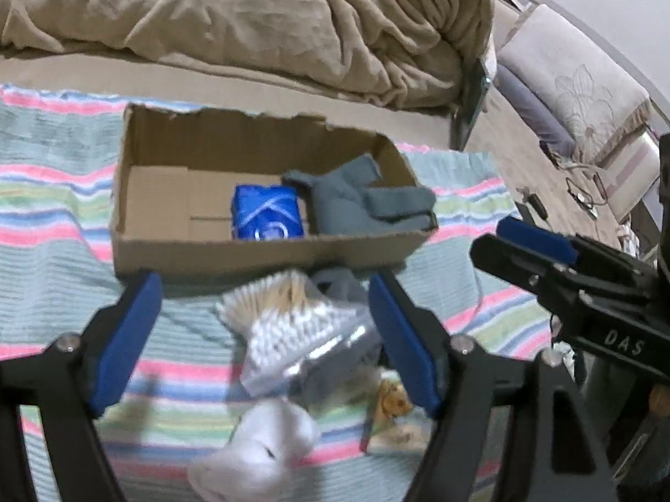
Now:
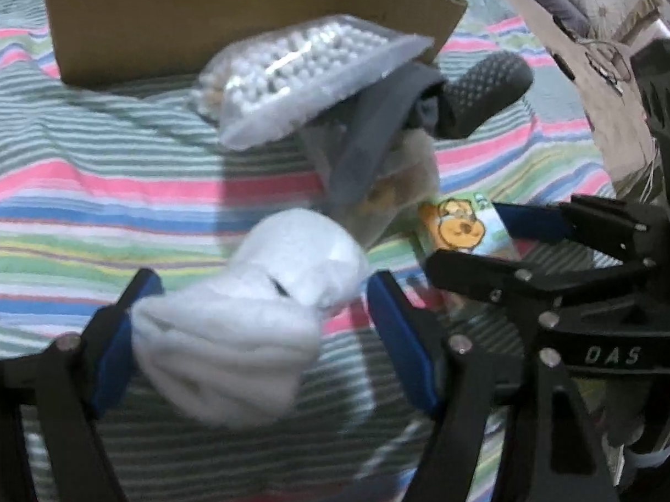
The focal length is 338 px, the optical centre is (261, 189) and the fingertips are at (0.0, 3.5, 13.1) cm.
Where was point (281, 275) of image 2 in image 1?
[271, 446]
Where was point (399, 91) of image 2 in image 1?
[356, 349]
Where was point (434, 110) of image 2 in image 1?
[377, 355]
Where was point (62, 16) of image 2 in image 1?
[128, 253]
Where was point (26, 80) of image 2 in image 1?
[83, 266]
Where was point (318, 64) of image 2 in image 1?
[307, 335]
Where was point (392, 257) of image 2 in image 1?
[341, 418]
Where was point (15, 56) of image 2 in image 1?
[70, 232]
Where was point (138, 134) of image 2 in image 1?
[176, 331]
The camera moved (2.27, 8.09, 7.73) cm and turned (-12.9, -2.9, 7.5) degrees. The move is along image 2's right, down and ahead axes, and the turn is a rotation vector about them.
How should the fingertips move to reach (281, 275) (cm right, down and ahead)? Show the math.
In image 1: (271, 446)
Lens distortion: too large to triangulate
Depth: about 10.0 cm
Right of the camera = (x - centre x) * depth / focal length = (281 - 261) * 10.0 / 338 = 0.6 cm
Down from the camera = (y - centre y) * depth / focal length = (275 - 189) * 10.0 / 338 = 2.5 cm
From the fingertips = (right, down, depth) - fingertips = (0.6, 2.5, 10.0) - (0.0, 3.5, 13.1) = (0.6, -1.0, -3.1) cm
If I closed now, would that point be between the fingertips? maybe
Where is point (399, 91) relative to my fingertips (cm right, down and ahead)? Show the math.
In image 1: (356, 349)
Lens distortion: too large to triangulate
Depth: about 11.1 cm
Right of the camera: about 5.0 cm
Down from the camera: about -3.5 cm
From the fingertips = (right, down, depth) - fingertips = (5.0, -3.5, 11.1) - (0.0, 3.5, 13.1) = (5.0, -7.0, -2.0) cm
If I closed now, would that point be between the fingertips? no
